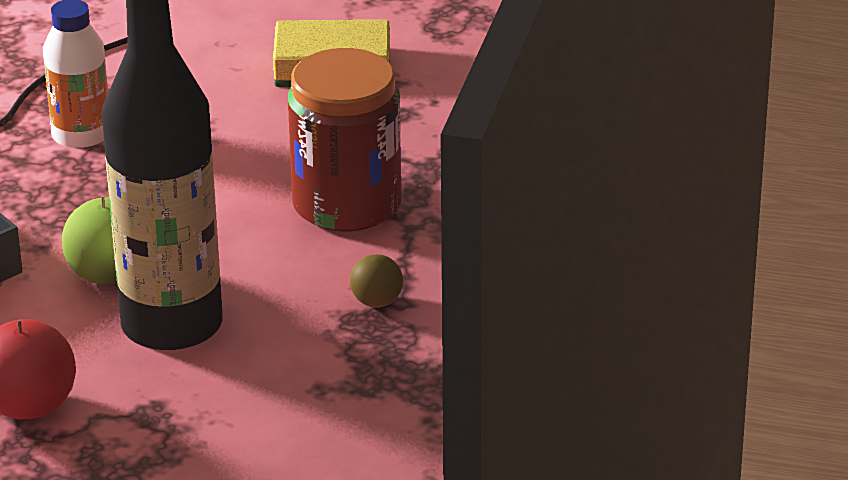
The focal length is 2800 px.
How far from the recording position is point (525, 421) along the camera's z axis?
5.078 feet

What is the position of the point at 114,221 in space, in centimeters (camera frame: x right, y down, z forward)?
(-22.3, -1.3, 201.4)

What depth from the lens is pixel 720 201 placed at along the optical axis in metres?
2.364

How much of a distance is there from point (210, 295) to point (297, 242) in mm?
137

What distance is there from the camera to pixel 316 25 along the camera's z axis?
7.793 ft

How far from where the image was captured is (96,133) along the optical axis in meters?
2.276

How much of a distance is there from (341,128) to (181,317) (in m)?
0.196

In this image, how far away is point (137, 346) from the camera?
2060 mm

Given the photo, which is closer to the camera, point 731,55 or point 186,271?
point 186,271

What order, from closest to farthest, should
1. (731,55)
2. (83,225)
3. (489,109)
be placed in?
(489,109) → (83,225) → (731,55)

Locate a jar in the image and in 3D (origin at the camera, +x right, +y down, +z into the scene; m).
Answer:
[345, 139], at (-0.059, -0.076, 2.121)

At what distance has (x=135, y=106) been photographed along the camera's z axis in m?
1.946

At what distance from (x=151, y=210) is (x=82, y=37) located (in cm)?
29.5

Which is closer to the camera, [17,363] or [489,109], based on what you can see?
[489,109]

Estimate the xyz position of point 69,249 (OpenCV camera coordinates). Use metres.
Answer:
(-0.265, 0.007, 2.095)

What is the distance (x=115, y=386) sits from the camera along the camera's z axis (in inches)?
79.57

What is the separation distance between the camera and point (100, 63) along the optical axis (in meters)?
2.248

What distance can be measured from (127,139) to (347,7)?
539 millimetres

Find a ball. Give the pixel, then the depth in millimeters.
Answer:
[376,280], 2070 millimeters
